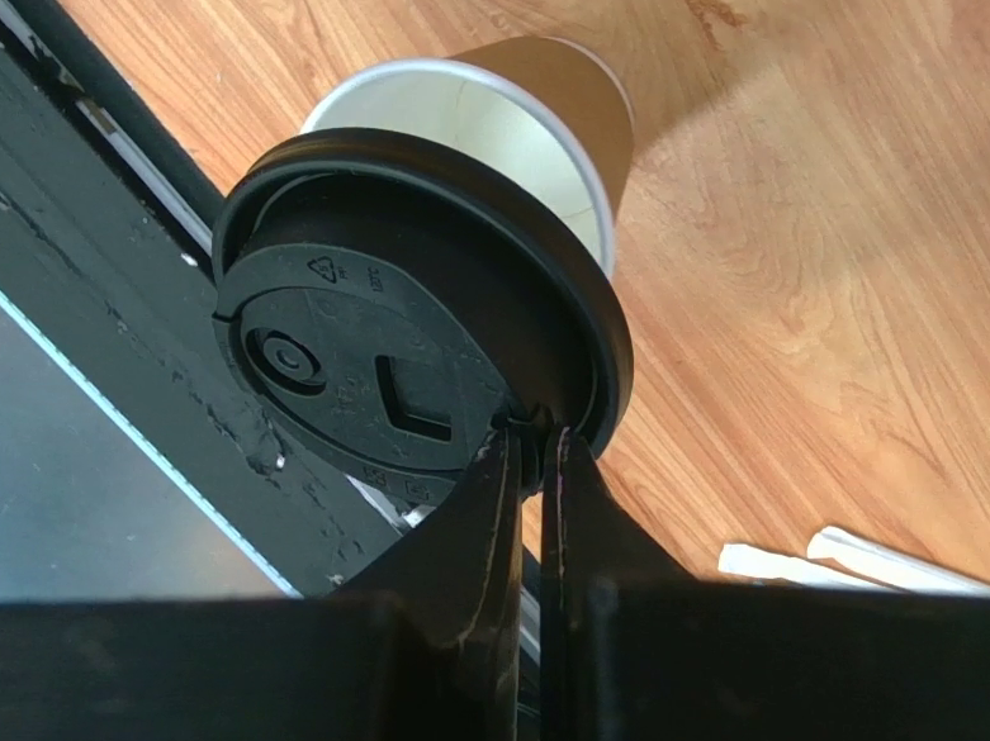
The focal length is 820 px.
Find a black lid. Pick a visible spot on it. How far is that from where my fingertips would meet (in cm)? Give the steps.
Where the fingertips would meet: at (524, 446), depth ≈ 14.9 cm
Black lid: at (422, 324), depth ≈ 13.8 cm
Forward = object depth - fingertip depth = 13.8 - 14.9 = -1.1 cm
Right of the fingertips ≈ -1.7 cm
Down from the fingertips ≈ -2.2 cm
Distance = sqrt(forward^2 + right^2 + down^2) = sqrt((-1.1)^2 + (-1.7)^2 + (-2.2)^2) = 3.0 cm
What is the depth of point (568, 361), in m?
0.15
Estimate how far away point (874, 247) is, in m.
0.27
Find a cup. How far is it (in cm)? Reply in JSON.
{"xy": [519, 103], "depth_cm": 17.8}
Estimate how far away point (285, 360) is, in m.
0.16
